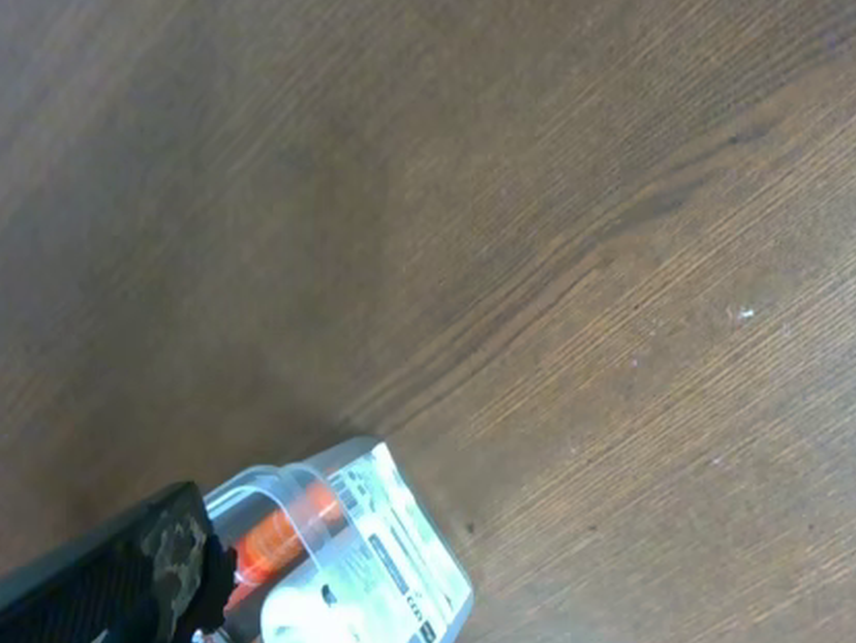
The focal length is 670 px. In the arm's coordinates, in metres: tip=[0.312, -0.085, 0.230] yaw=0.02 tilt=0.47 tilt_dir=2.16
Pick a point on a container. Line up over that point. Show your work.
Container: pixel (352, 579)
Where the gripper would land: (662, 328)
Offset right in the picture ≈ -0.124 m
Offset up in the picture ≈ -0.106 m
Picture right, in the arm's axes = (cos(yaw), sin(yaw)) = (cos(0.02), sin(0.02)) = (1.000, 0.020)
Picture up, in the arm's axes = (-sin(yaw), cos(yaw)) = (-0.020, 1.000)
Move = offset right × picture right + offset up × picture up = -0.124 × (1.000, 0.020) + (-0.106) × (-0.020, 1.000) = (-0.122, -0.108) m
Target = tip + move = (0.312, -0.085) + (-0.122, -0.108) = (0.190, -0.193) m
Distance to move = √((-0.122)² + (-0.108)²) = 0.163 m
Lined up before the move (within 0.02 m)? 0.163 ≥ 0.02, so no
